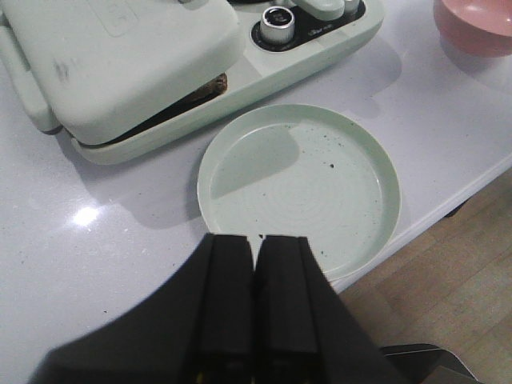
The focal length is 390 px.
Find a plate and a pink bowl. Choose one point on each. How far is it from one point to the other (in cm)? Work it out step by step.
Plate: at (294, 170), depth ≈ 38.3 cm
Pink bowl: at (456, 16), depth ≈ 41.5 cm
Difference in the image plane ≈ 23.7 cm
Depth difference = 41.5 − 38.3 = 3.2 cm
Distance = √(difference in the image plane² + depth difference²) = √(23.7² + 3.2²) = 23.9 cm
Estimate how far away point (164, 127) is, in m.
0.340
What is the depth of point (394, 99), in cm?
43.8
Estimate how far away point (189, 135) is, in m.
0.405
